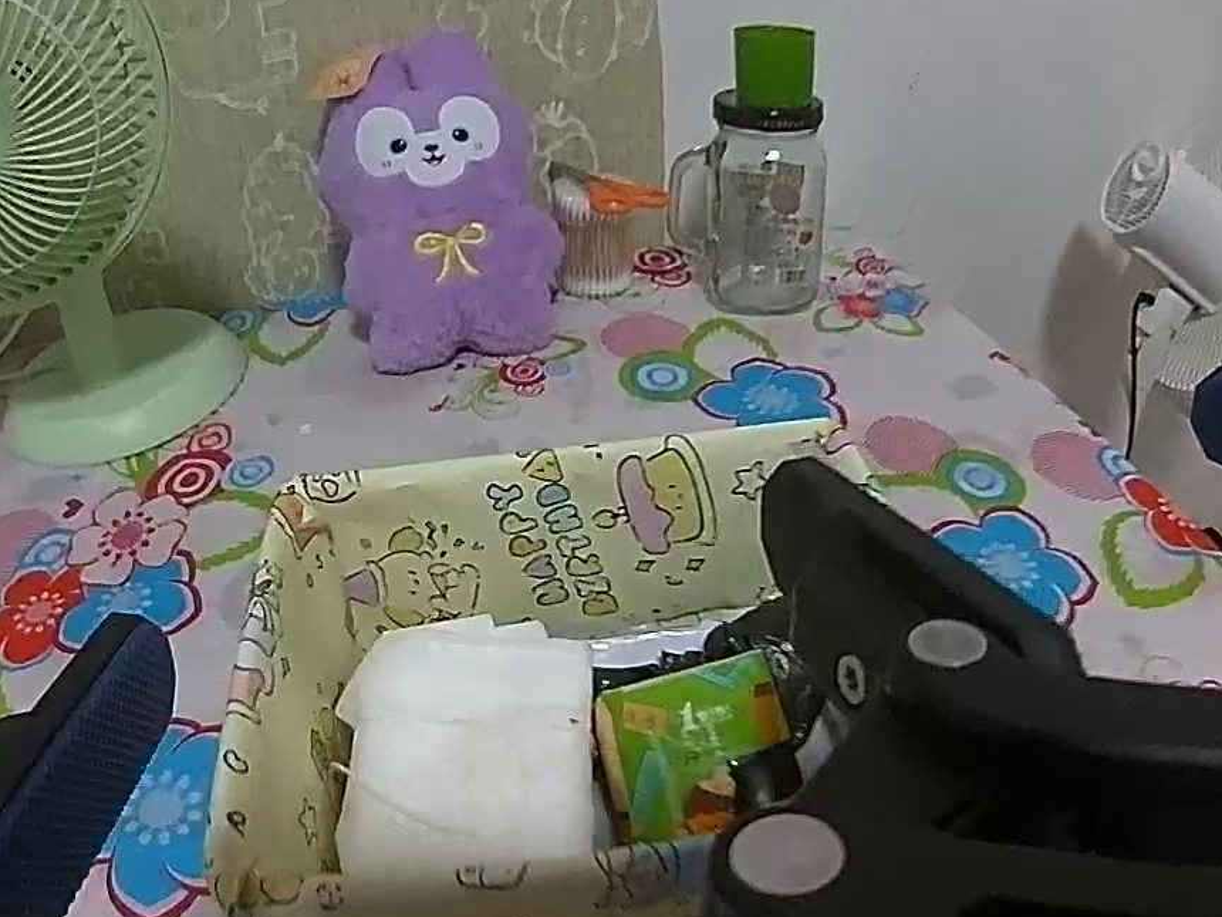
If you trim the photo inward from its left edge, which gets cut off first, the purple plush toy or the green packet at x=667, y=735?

the purple plush toy

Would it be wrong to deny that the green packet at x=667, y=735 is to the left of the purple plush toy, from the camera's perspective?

no

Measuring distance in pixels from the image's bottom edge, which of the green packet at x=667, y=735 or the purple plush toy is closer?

the green packet

